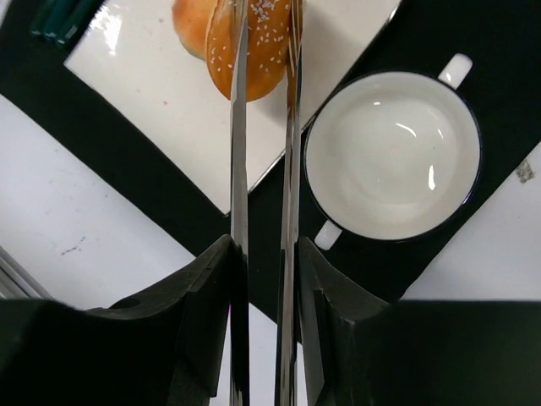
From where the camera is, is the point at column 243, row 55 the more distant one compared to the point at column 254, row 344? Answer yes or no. no
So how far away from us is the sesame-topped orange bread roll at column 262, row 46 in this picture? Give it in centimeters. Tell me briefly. Looks like 18.6 cm.
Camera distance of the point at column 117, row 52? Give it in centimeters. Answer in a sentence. I'd estimate 29.6 cm.
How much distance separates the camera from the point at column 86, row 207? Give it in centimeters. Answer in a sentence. Its depth is about 34.4 cm.
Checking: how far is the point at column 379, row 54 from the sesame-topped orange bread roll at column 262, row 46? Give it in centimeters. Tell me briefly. ~10.0 cm
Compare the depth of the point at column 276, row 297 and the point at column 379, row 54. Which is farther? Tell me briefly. the point at column 276, row 297
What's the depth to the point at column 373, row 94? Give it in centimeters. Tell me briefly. 21.6 cm or so.
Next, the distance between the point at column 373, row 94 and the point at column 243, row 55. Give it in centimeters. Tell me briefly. approx 9.0 cm
